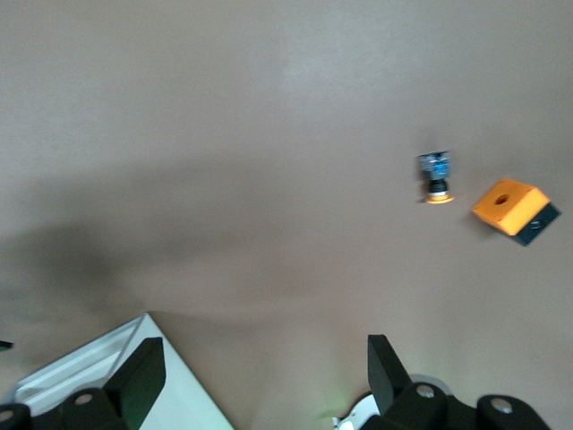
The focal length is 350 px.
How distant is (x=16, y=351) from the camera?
0.612m

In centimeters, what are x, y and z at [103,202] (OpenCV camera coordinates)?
(-29.1, -2.1, 54.2)

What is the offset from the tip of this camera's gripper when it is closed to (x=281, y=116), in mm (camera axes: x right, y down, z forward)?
(0, -210, 354)

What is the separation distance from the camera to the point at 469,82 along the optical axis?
1.697ft

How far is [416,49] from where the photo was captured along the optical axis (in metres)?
0.499

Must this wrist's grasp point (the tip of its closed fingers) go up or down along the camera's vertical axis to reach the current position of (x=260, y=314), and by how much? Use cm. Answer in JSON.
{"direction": "down", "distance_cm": 11.6}

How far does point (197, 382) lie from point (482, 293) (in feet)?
1.806

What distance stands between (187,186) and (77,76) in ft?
0.704

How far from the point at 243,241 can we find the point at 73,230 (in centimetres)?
27.3

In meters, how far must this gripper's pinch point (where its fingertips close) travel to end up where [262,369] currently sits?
0.543

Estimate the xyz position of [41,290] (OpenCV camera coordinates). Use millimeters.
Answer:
(-418, 126, 581)

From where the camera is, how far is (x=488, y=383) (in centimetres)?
69.6

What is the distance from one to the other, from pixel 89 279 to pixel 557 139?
801mm

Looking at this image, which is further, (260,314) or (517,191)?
(260,314)

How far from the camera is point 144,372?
12.9cm

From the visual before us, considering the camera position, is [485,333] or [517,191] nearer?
[517,191]

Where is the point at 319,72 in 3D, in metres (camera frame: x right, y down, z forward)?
(0.044, -0.210, 0.502)

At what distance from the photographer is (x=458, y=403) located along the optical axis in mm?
105

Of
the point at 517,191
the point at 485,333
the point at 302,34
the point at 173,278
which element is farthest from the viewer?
the point at 485,333

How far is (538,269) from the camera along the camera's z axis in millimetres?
621

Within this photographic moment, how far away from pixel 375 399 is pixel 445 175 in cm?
46.0

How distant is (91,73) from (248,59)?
0.223 metres

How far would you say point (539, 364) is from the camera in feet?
2.255

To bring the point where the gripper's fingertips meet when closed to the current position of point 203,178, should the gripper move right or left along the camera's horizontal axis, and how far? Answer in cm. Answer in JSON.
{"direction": "left", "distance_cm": 12.1}

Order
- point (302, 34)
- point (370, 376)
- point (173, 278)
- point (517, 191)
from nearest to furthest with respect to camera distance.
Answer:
point (370, 376) < point (302, 34) < point (517, 191) < point (173, 278)

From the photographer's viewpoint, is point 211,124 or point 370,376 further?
point 211,124

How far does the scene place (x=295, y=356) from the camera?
2.128 feet
